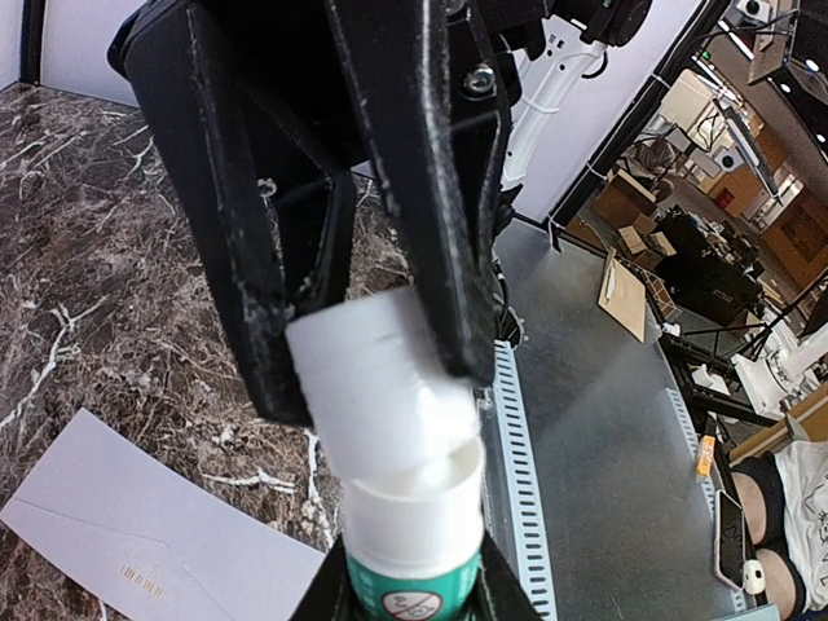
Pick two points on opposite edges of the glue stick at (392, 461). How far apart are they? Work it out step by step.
Real span: about 2.0 cm
Endpoints: (338, 476), (479, 439)
Apparent span = sqrt((479 - 338)^2 + (476 - 439)^2) = 146 px
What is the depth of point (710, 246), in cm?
275.5
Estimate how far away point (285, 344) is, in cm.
6.4
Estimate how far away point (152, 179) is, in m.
0.459
